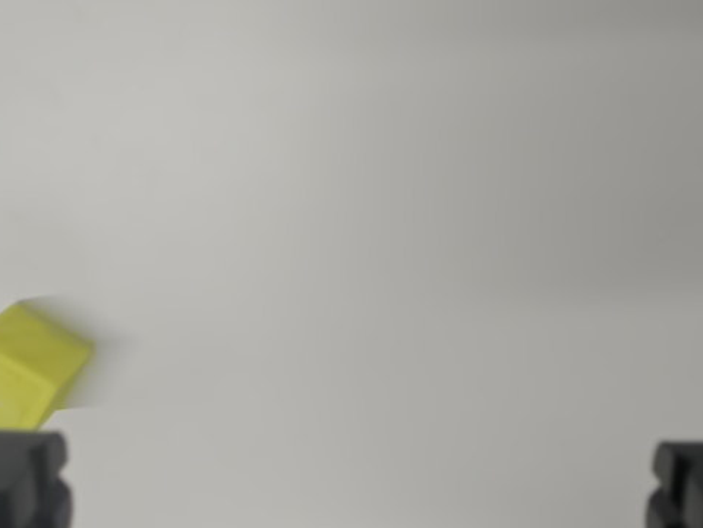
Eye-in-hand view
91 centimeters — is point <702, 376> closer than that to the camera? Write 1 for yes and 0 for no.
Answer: 1
